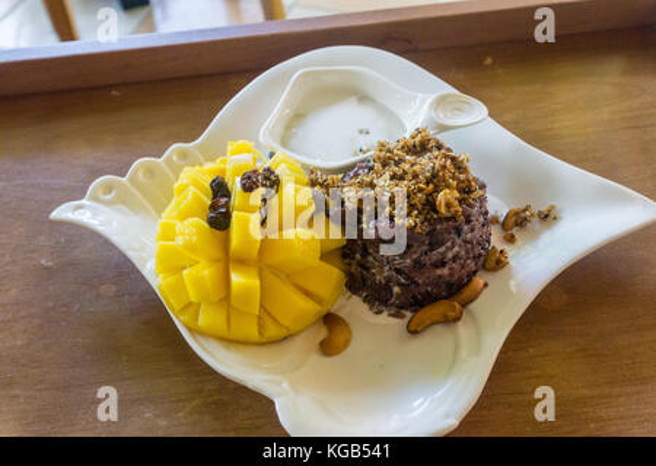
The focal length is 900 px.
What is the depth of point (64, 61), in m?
0.574
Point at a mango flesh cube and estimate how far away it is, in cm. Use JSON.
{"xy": [287, 302], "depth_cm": 41.2}
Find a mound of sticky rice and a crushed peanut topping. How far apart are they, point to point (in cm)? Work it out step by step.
Mound of sticky rice: at (424, 222), depth ≈ 40.7 cm
Crushed peanut topping: at (413, 175), depth ≈ 41.7 cm
Difference across the image ≈ 2.2 cm
Depth difference = 41.7 − 40.7 = 1.0 cm
Straight-line distance = √(difference across the image² + depth difference²) = √(2.2² + 1.0²) = 2.4 cm
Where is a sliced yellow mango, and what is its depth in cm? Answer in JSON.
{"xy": [242, 257], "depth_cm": 40.8}
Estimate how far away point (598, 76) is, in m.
0.558
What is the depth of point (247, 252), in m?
0.405
